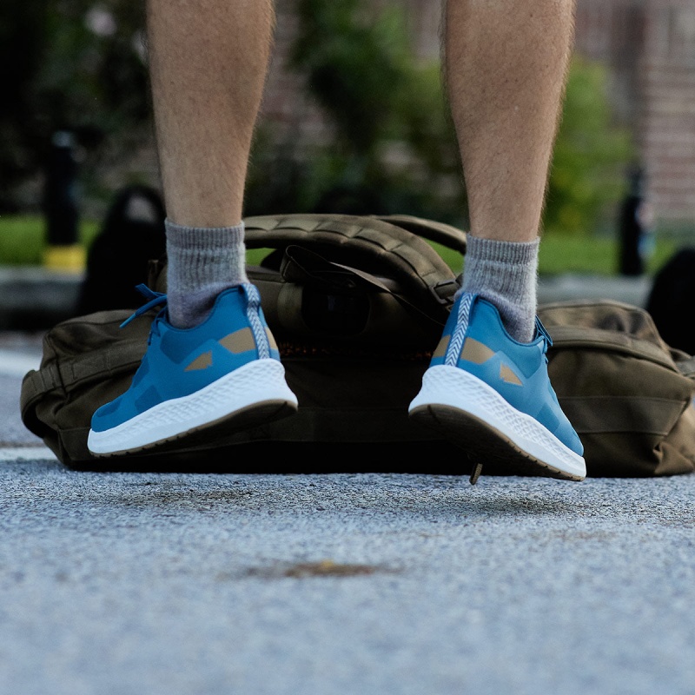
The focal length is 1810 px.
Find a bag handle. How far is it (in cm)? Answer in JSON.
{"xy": [367, 248], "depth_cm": 209.6}
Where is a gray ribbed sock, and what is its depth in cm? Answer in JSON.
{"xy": [505, 281], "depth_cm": 186.5}
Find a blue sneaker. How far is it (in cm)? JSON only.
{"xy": [198, 380], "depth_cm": 182.9}
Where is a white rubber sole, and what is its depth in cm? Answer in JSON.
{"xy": [205, 409], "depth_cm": 180.4}
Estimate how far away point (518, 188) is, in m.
1.868
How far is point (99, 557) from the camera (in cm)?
157.1
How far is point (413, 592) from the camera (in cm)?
148.4
